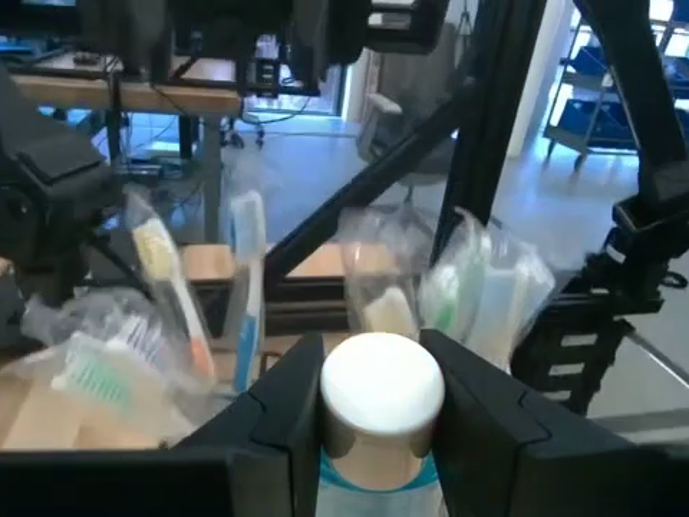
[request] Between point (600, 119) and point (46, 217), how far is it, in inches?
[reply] Around 187.0 inches.
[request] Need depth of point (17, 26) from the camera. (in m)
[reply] Around 0.179 metres.
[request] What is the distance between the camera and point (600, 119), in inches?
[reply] Around 164.8 inches.
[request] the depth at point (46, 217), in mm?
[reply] Around 326 millimetres.
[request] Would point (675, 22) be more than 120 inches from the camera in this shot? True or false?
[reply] True.
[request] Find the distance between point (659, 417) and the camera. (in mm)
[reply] Around 1612 millimetres.
